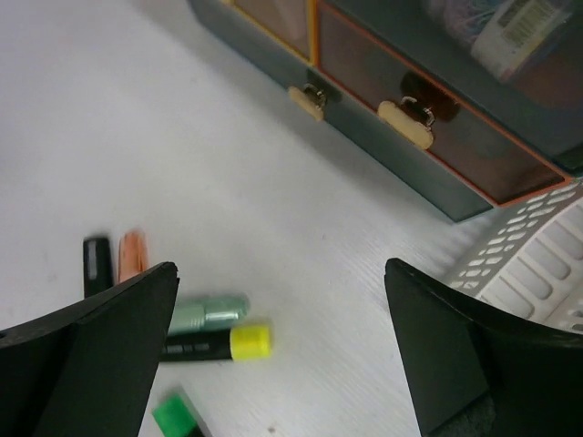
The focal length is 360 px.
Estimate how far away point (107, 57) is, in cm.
37.6
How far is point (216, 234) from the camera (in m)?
0.337
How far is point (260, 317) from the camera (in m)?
0.322
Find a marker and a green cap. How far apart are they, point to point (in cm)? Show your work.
Marker: pixel (243, 341), depth ~ 30.4 cm
Green cap: pixel (173, 416), depth ~ 30.0 cm
Offset in the image plane ~ 8.6 cm
Depth offset = 30.4 - 30.0 = 0.4 cm
Total distance = sqrt(offset in the image plane**2 + depth offset**2) = sqrt(8.6**2 + 0.4**2) = 8.6 cm
